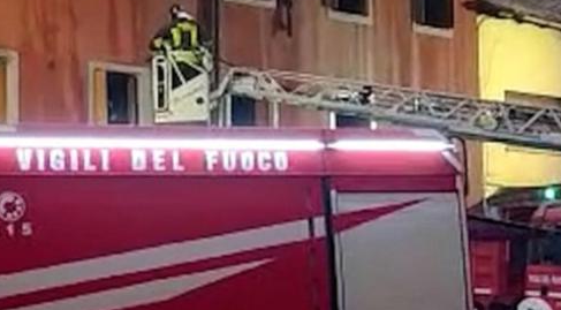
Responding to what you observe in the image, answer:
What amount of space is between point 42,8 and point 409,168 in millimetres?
8981

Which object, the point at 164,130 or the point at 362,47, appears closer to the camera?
the point at 164,130

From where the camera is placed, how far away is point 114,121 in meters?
18.5

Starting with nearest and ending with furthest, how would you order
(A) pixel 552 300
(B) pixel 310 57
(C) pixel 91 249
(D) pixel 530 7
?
(C) pixel 91 249, (A) pixel 552 300, (B) pixel 310 57, (D) pixel 530 7

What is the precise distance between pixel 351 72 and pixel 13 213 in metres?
13.0

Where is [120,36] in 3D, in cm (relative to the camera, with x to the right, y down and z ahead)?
(-186, -138, 1891)

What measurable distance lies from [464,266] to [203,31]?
10029 mm

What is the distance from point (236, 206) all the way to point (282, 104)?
373 inches

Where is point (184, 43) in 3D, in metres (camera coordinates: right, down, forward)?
(-1.10, -1.28, 18.69)

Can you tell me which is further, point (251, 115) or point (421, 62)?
point (421, 62)

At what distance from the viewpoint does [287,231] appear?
9457 millimetres

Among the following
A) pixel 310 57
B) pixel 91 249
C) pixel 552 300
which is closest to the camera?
pixel 91 249

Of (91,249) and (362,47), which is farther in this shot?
(362,47)

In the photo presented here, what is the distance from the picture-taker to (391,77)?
21997mm

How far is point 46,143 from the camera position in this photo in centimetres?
893

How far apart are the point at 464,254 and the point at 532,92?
47.7 ft

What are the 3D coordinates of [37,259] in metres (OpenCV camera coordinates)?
(-1.31, 0.56, 8.76)

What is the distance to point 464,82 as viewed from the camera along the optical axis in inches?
904

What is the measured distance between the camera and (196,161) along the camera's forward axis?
30.4 ft

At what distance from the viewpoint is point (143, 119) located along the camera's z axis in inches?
741

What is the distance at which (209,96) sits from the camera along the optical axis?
18.0 m

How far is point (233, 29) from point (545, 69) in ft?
20.7

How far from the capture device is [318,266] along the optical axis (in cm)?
953
